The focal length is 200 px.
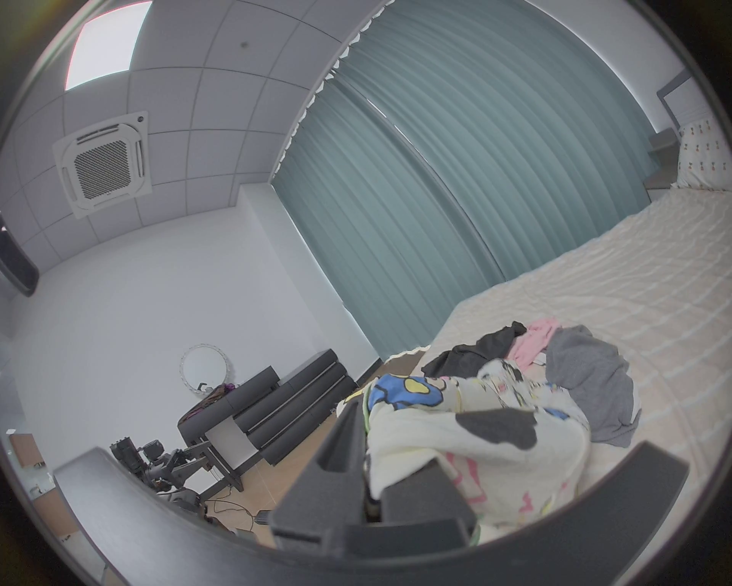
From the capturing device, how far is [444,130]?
3.621 ft

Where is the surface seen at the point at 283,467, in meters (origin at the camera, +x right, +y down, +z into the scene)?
(-0.689, 1.448, 1.236)

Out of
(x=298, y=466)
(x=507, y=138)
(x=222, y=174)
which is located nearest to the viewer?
(x=507, y=138)

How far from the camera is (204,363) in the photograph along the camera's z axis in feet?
4.958

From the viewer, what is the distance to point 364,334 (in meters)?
2.412

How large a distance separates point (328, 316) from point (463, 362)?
186.6cm

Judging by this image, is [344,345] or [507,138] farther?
[344,345]

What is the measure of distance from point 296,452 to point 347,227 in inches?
86.24

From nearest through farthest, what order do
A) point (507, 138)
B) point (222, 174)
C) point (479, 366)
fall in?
point (479, 366)
point (507, 138)
point (222, 174)

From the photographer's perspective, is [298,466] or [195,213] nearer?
[298,466]

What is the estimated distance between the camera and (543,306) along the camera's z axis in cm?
58.1

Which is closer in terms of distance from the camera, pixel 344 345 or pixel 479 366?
pixel 479 366

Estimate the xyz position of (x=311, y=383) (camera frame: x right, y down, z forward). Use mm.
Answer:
(-543, 894, 1832)

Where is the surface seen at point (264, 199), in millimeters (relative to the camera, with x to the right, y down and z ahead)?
(-1345, -1239, 2273)

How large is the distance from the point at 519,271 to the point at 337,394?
198.0 centimetres

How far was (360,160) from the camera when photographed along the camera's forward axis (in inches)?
62.07

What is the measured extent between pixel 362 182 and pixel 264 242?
4.471 ft

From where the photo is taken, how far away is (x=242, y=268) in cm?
214.1

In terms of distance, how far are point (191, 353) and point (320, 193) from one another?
212.1 centimetres

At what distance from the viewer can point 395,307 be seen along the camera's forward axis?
2022 mm

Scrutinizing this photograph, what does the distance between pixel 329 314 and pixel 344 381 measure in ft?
2.507

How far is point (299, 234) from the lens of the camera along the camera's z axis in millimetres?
2409

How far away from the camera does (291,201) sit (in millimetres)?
2316
